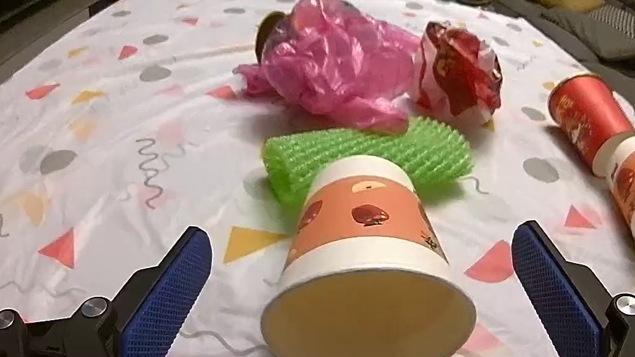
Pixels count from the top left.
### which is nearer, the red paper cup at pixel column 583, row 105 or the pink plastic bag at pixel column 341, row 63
The pink plastic bag

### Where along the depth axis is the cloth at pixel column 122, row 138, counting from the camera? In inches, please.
9.1 inches

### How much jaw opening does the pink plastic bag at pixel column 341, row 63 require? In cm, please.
11.6 centimeters

